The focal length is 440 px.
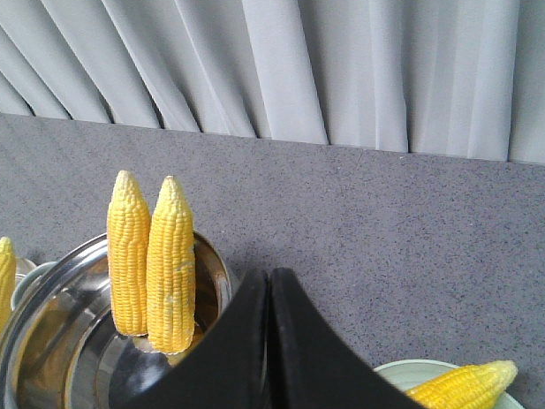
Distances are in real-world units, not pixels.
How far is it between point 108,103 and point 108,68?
5.52 inches

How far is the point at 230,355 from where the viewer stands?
0.248 ft

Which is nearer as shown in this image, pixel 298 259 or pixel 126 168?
pixel 298 259

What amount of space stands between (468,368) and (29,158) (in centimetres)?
86.2

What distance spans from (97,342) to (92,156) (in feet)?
1.461

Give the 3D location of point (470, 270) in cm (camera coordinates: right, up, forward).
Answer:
(22.6, -7.6, 50.7)

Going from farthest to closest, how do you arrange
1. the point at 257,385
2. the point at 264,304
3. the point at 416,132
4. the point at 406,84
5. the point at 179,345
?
the point at 416,132 → the point at 406,84 → the point at 179,345 → the point at 264,304 → the point at 257,385

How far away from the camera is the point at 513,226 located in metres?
0.532

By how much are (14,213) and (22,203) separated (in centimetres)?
2.3

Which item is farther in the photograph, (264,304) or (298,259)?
(298,259)

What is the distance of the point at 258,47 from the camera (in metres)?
0.597

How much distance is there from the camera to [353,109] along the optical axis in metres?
0.647

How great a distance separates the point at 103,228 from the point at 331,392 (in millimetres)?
692

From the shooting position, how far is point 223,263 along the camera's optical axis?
1.380ft

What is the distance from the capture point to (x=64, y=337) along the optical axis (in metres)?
0.473

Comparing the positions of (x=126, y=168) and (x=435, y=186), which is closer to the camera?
(x=435, y=186)

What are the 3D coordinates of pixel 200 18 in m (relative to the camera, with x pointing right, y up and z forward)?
(-0.098, 0.255, 0.593)

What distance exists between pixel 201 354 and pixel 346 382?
25 mm

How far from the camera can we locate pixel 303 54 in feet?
1.883

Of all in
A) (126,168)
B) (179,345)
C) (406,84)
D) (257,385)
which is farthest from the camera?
(126,168)

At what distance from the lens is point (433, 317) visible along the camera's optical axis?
48.2cm

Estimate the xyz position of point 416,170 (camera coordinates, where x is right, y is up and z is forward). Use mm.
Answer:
(205, 48, 625)

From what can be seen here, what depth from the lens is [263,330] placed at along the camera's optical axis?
0.088 metres
